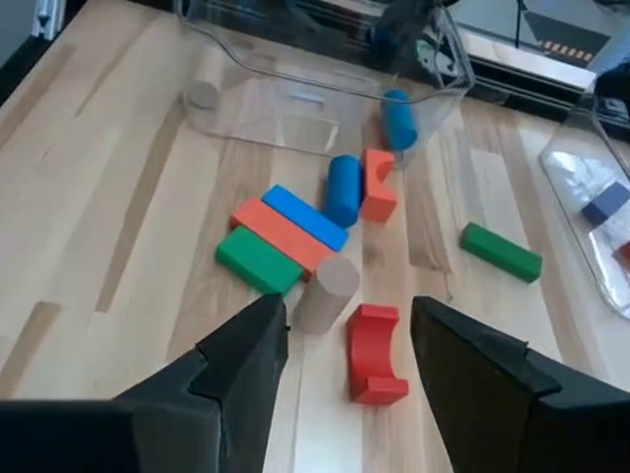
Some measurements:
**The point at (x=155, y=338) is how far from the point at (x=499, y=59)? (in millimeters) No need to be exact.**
Just about 602 mm.

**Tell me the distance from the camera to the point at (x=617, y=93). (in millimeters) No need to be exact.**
Its depth is about 337 mm.

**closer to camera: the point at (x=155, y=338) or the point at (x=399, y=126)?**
Pretty sure it's the point at (x=155, y=338).

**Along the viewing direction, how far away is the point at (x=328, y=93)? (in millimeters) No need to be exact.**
357 mm.

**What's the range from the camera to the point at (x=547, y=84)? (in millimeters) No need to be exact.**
Depth: 586 mm.

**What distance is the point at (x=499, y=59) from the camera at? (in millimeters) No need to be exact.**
619 mm.

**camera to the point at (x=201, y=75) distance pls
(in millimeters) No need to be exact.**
Looks like 382 mm.

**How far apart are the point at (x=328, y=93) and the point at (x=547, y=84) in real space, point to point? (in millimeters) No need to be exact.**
About 396 mm, straight-line.

